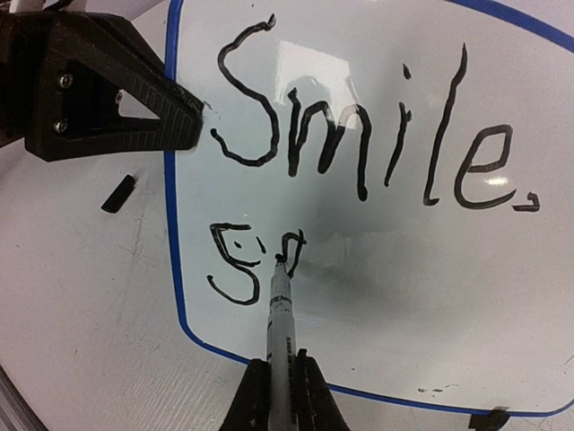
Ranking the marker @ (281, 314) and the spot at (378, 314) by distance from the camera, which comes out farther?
The spot at (378, 314).
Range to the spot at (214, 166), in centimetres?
Roughly 12.7 cm.
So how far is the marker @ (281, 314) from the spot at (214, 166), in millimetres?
Roughly 66 mm.
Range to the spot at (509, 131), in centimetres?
Roughly 8.6 cm.
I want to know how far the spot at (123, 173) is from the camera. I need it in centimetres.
Roughly 28.7 cm.
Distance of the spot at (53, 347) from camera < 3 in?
No.
